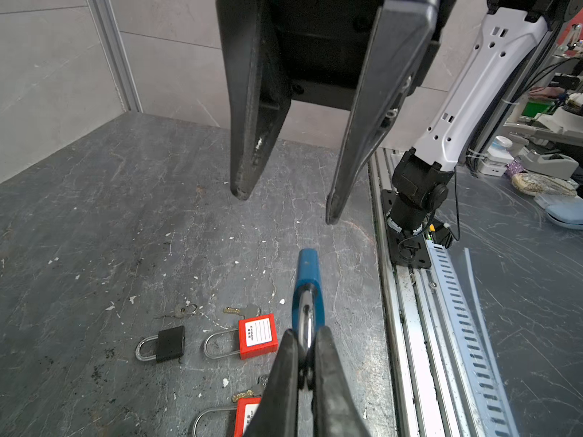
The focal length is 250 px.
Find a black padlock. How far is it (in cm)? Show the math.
Position in the image: (170, 337)
Edges: (158, 333), (164, 360)
Size in pixels = √((164 - 158)² + (360 - 333)²) = 28 px
Actual size ≈ 3.1 cm
Depth = focal length · actual size / size in pixels = 250 · 3.1 / 28 = 27.7 cm
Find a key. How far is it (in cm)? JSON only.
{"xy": [250, 311], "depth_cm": 34.0}
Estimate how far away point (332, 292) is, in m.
0.38
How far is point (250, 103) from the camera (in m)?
0.10
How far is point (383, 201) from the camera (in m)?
0.54
